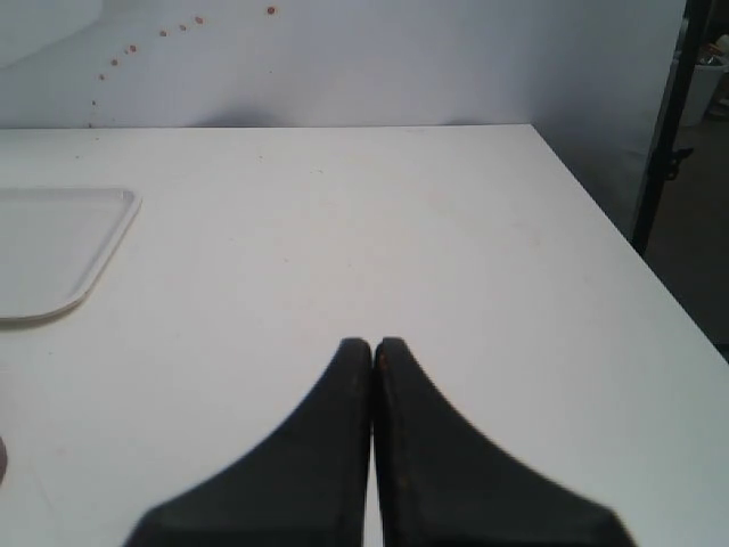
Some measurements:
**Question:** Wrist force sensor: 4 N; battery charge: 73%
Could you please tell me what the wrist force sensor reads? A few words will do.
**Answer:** It reads 4 N.

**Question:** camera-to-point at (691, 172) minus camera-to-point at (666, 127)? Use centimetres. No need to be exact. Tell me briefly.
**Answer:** 180cm more distance.

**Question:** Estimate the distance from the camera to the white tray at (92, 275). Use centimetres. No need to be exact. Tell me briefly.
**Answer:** The white tray at (92, 275) sits about 43cm away.

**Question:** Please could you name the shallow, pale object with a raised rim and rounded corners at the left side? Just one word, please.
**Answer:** Tray

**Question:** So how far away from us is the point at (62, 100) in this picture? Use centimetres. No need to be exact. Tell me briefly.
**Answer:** Estimated at 68cm.

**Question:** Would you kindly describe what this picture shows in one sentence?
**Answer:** A dark two-fingered gripper reaches over a mostly empty white table, with a shallow pale tray at the left edge and a greyish panel dotted with small reddish-brown spots behind it.

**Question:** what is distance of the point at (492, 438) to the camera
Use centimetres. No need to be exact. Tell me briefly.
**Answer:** Roughly 32cm.

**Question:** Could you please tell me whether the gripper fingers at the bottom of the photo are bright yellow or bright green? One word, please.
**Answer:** Black

